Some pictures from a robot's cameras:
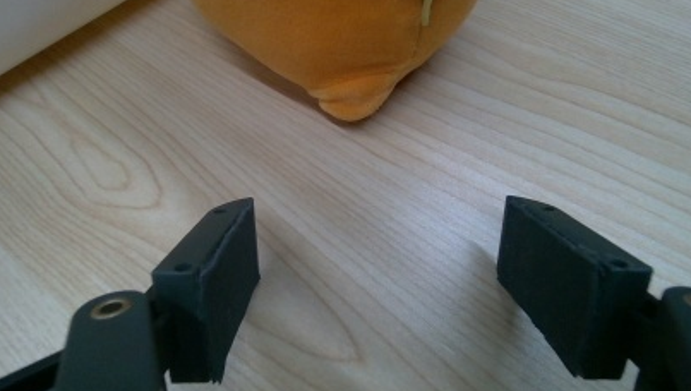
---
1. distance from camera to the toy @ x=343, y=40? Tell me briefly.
Looks like 10.1cm.
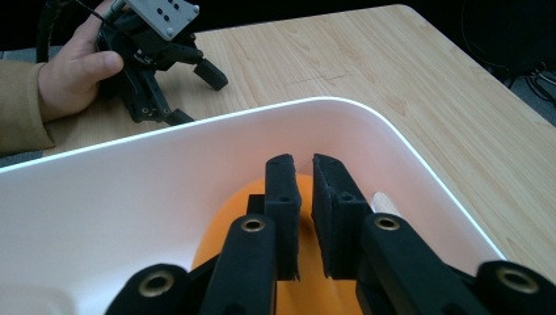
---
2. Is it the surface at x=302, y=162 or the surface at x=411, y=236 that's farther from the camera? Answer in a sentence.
The farther one is the surface at x=302, y=162.
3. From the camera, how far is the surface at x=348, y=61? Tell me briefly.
Estimated at 42.5cm.
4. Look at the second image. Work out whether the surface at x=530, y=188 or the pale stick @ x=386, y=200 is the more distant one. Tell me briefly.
The surface at x=530, y=188, by depth.
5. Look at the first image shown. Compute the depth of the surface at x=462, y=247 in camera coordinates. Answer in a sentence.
The depth is 11.0cm.
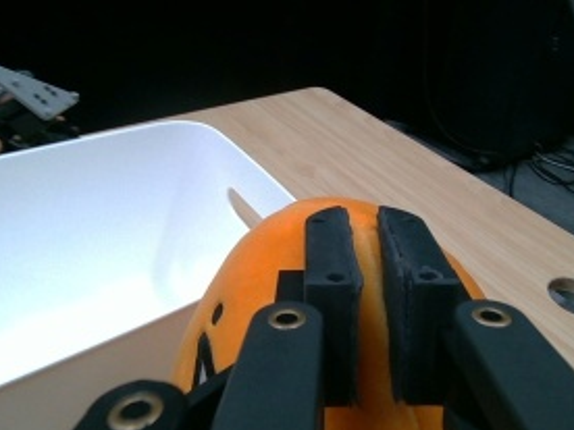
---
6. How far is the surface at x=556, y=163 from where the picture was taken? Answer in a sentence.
It's roughly 183.4cm from the lens.
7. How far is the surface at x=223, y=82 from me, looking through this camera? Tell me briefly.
169.8cm or so.
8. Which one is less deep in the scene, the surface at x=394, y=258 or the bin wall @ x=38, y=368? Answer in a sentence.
The surface at x=394, y=258 is in front.
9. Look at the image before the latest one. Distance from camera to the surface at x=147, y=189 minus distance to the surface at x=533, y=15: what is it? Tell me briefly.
Something like -102.5cm.
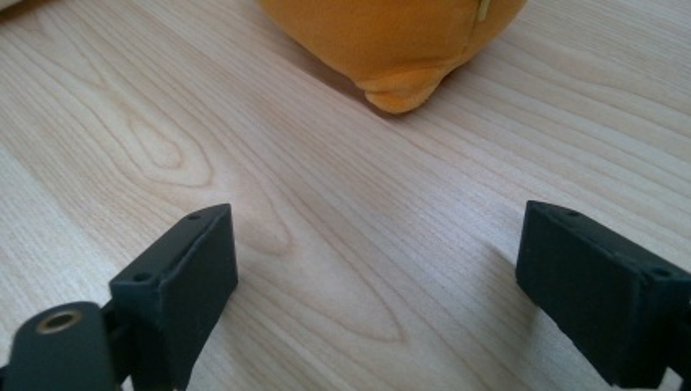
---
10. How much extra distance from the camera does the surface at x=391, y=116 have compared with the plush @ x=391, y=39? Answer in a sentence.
That's about 3.0cm.
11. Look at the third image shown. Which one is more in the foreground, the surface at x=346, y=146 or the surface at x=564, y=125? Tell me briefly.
The surface at x=346, y=146, it seems.
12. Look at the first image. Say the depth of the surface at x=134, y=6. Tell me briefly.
Around 16.5cm.
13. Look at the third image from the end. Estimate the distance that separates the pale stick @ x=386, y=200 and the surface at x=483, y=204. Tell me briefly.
Roughly 20.5cm in a straight line.
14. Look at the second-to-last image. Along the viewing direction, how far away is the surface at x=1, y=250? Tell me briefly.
About 32.6cm.
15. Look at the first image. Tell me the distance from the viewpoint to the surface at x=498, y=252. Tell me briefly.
Estimated at 10.6cm.
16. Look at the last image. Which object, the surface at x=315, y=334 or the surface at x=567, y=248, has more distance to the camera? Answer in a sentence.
It's the surface at x=315, y=334.
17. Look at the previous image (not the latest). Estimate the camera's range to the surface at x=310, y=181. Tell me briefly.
Somewhere near 55.5cm.
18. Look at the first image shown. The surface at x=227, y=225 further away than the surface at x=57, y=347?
No.
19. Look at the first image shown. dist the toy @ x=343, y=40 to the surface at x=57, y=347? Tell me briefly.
11.1cm or so.
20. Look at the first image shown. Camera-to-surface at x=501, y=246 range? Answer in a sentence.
Its depth is about 10.0cm.
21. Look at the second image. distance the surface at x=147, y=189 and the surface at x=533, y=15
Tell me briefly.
Close to 164.9cm.
